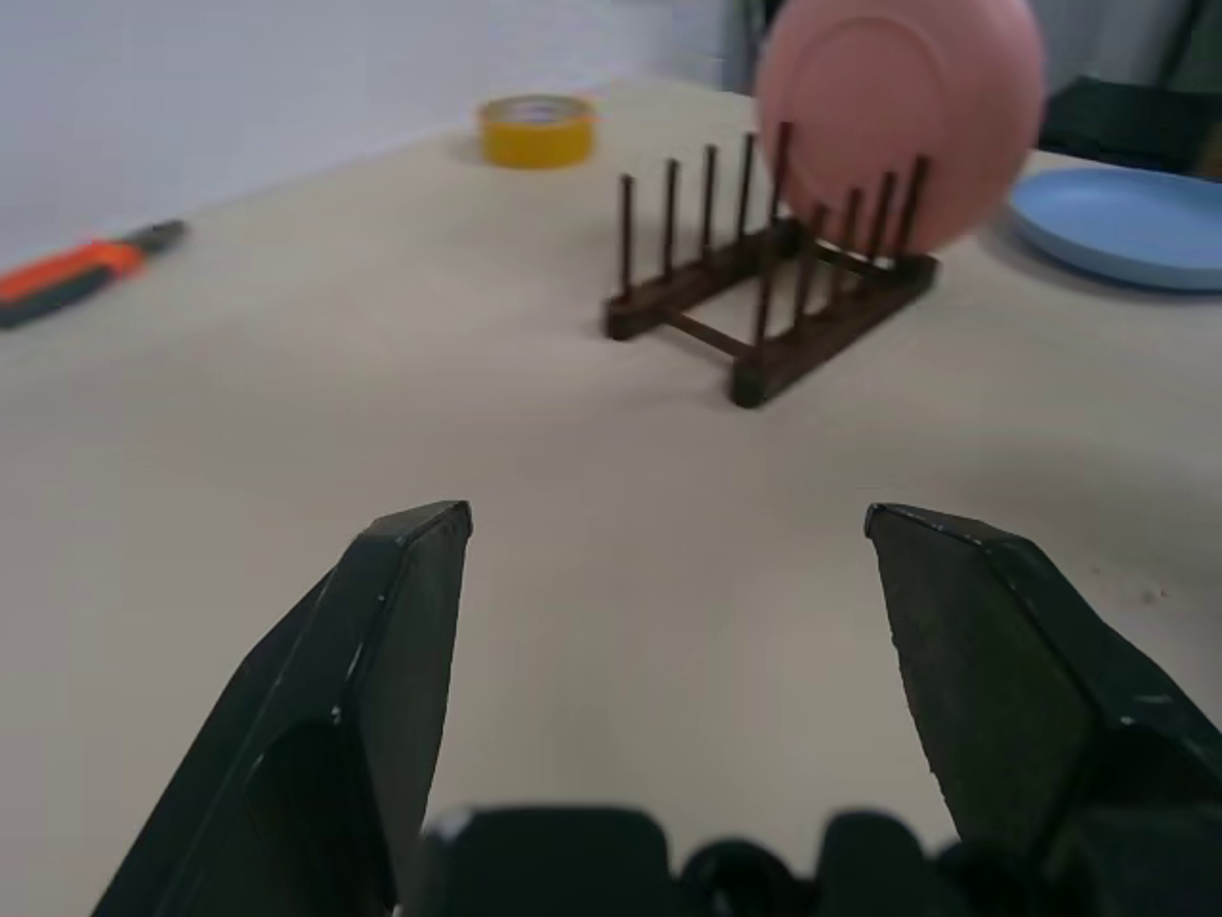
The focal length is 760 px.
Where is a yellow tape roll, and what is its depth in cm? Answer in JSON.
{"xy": [535, 132], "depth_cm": 64.6}
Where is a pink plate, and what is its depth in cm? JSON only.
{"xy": [898, 115], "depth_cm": 40.7}
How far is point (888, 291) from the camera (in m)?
0.445
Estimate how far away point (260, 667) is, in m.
0.065
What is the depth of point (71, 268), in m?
0.492
